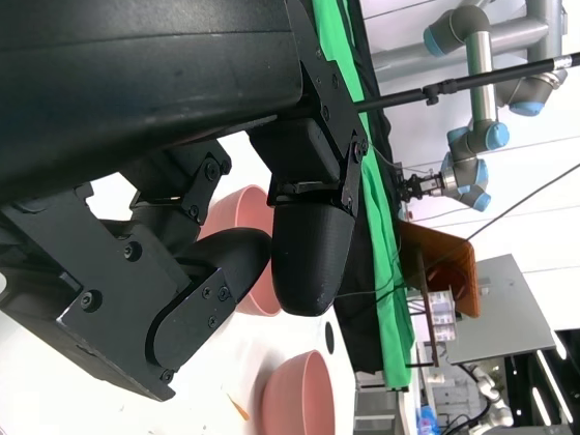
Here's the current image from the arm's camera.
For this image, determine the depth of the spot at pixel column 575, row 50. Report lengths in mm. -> 1751 millimetres.
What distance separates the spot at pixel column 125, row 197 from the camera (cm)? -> 28.9 centimetres.
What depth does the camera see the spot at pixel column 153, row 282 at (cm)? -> 10.0 centimetres.
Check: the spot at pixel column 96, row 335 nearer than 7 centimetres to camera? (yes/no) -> No.
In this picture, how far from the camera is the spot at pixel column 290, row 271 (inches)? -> 5.8 inches.
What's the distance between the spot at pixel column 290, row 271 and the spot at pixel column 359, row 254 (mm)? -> 832 millimetres.
